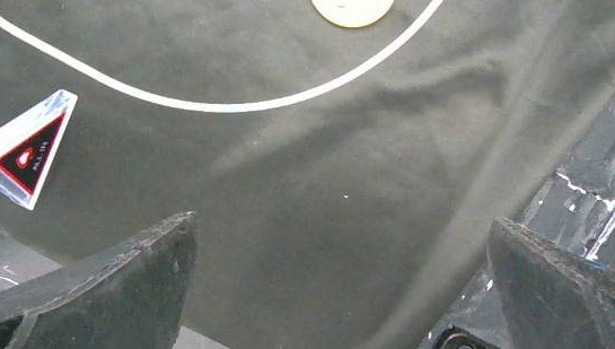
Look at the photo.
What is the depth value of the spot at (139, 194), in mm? The estimated depth of the spot at (139, 194) from the camera is 292 mm.
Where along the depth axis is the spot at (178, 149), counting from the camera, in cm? Relative to the camera, the spot at (178, 149) sits at a depth of 28.8 cm.
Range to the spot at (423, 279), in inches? The distance between the lens and the spot at (423, 279) is 11.5 in.
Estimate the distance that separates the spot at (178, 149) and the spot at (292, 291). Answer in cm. The spot at (292, 291) lies at a distance from the spot at (178, 149) of about 10.7 cm.
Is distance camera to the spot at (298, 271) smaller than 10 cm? no
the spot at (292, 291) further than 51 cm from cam no
